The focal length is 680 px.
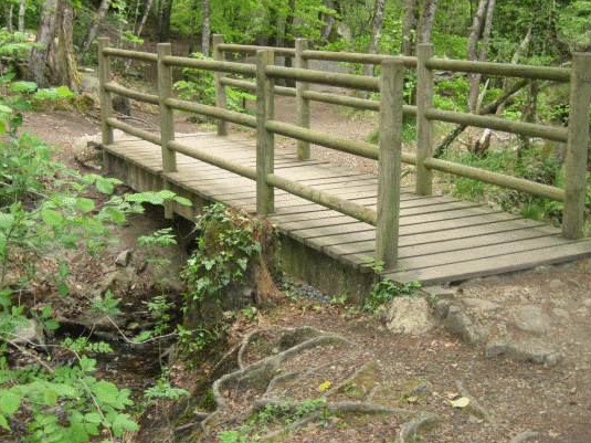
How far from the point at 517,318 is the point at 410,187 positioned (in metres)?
3.12

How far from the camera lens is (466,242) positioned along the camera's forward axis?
5206 millimetres

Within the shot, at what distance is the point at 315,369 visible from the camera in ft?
13.2

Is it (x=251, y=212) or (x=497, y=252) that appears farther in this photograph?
(x=251, y=212)

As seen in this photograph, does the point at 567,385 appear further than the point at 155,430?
No

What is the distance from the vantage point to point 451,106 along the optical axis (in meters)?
10.7

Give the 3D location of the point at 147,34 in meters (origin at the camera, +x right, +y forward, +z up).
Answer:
(-4.90, 22.64, 6.18)

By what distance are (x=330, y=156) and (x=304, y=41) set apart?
3.39 meters

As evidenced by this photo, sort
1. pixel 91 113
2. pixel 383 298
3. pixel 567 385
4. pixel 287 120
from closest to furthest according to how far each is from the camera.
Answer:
pixel 567 385 < pixel 383 298 < pixel 91 113 < pixel 287 120

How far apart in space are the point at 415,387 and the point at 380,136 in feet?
5.37

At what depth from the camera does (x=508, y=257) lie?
4.84 metres

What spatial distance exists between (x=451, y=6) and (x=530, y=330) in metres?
23.7

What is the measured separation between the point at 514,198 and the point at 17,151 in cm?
495

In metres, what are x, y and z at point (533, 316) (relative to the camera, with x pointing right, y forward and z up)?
(1.47, 4.23, -0.59)

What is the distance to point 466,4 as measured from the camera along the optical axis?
84.1ft

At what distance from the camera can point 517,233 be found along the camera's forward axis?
5.44 meters

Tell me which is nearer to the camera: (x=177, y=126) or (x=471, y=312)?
(x=471, y=312)

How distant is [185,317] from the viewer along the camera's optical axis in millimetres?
5715

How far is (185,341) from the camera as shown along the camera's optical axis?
18.0 feet

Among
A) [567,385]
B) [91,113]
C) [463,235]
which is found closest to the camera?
[567,385]

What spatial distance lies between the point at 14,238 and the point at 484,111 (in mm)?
5723

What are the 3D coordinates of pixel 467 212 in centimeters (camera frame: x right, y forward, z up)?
(153, 606, 8)

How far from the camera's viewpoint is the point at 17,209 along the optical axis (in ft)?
12.6
